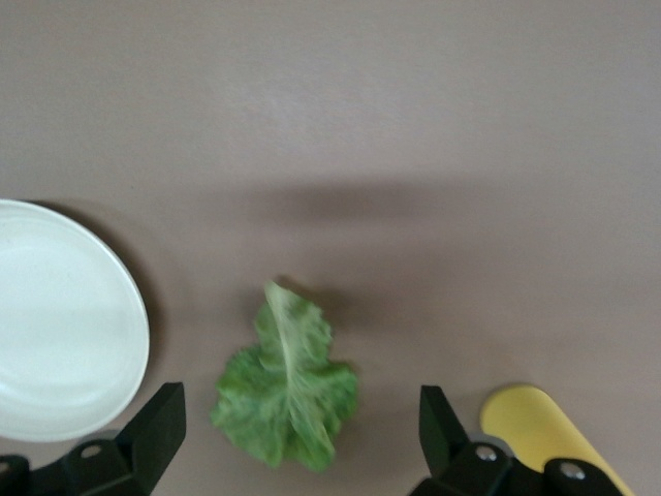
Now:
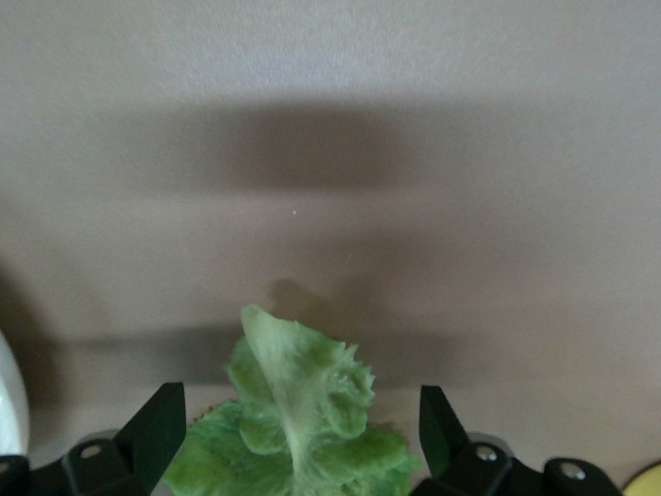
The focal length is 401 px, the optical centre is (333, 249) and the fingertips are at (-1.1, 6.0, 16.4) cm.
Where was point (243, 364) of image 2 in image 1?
[262, 319]
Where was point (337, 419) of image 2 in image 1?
[310, 348]
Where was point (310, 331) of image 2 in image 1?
[298, 297]
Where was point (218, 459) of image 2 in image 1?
[245, 379]
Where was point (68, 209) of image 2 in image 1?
[178, 236]
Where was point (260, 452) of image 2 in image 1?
[269, 369]
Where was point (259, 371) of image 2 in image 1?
[271, 320]
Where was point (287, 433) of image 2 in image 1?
[284, 354]
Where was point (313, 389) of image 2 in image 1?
[298, 328]
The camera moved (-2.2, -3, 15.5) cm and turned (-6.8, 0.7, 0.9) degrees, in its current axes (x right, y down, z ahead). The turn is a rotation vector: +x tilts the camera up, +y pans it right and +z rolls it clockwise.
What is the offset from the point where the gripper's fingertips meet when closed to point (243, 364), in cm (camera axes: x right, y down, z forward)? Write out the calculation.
Match in image 1: (262, 319)
Lens distortion: small
With the camera's turn undone = (262, 319) rotated by (6.8, -0.7, -0.9) degrees = (259, 272)
Parallax in y = 272 - 364 = -92 px
Pixels from centre = 272 - 249 = 23 px
Depth = (focal length * move down - pixels from centre * move ahead) / parallax = (401 * (-3) - 23 * 15.5) / (-92) = (-1203 - 356.5) / (-92) = -1559.5 / (-92) = 17.0 cm
Right of the camera = (x - centre x) * depth / focal length = (243 - 333) * 17.0 / 401 = -3.8 cm
Down from the camera = (y - centre y) * depth / focal length = (364 - 249) * 17.0 / 401 = 4.9 cm
Offset = (right, down, depth) - fingertips = (-3.8, 4.9, 17.0) - (-1.1, 6.0, 16.4) = (-2.7, -1.1, 0.6) cm
If I closed now, would that point be between the fingertips? maybe
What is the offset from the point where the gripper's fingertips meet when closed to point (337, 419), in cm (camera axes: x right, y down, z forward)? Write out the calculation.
Match in image 1: (310, 348)
Lens distortion: small
With the camera's turn undone = (310, 348) rotated by (6.8, -0.7, -0.9) degrees = (307, 299)
Parallax in y = 299 - 419 = -120 px
Pixels from centre = 299 - 249 = 50 px
Depth = (focal length * move down - pixels from centre * move ahead) / parallax = (401 * (-3) - 50 * 15.5) / (-120) = (-1203 - 775) / (-120) = -1978 / (-120) = 16.5 cm
Right of the camera = (x - centre x) * depth / focal length = (337 - 333) * 16.5 / 401 = 0.2 cm
Down from the camera = (y - centre y) * depth / focal length = (419 - 249) * 16.5 / 401 = 7.0 cm
Offset = (right, down, depth) - fingertips = (0.2, 7.0, 16.5) - (-1.1, 6.0, 16.4) = (1.3, 1.0, 0.1) cm
If I closed now, would that point be between the fingertips? maybe
